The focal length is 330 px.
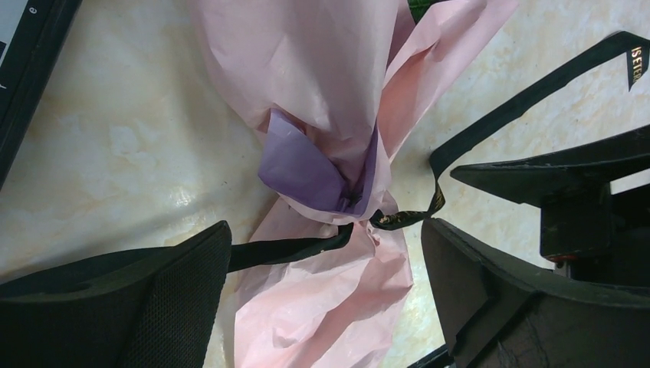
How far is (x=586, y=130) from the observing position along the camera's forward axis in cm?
43.5

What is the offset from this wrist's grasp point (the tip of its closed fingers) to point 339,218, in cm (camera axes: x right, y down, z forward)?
(0.5, -0.1, 2.3)

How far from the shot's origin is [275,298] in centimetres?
19.9

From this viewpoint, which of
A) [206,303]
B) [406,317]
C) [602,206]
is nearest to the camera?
[206,303]

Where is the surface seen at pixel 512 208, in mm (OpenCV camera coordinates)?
(223, 31, 403)

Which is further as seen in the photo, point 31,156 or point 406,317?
point 406,317

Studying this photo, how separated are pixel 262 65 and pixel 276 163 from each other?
0.152 ft

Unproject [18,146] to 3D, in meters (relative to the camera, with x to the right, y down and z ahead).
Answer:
(-0.145, -0.017, 0.153)

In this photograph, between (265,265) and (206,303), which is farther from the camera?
(265,265)

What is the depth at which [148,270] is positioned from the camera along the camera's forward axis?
0.088 m

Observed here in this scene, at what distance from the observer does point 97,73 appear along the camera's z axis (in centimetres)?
17.4

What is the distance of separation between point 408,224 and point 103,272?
195 millimetres

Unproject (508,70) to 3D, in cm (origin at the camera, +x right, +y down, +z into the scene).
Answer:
(17.8, -11.4, 32.8)

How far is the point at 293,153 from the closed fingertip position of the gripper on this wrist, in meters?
0.041

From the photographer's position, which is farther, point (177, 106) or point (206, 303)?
point (177, 106)

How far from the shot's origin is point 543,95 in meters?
0.367

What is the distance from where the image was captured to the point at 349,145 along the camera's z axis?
0.527ft

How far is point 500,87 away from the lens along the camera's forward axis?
0.329 metres

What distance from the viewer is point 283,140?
6.27 inches

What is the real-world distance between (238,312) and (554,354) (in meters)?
0.164

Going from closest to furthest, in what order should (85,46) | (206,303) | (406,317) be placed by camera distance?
(206,303), (85,46), (406,317)

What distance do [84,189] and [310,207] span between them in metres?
0.130

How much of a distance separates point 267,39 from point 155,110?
0.096 metres

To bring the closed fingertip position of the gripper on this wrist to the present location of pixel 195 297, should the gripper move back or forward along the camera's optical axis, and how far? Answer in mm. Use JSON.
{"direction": "back", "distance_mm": 43}

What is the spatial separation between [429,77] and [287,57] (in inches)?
2.91

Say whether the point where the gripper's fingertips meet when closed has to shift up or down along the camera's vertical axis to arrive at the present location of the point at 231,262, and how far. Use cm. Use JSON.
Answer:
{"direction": "down", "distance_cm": 2.4}

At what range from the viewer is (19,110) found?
148 millimetres
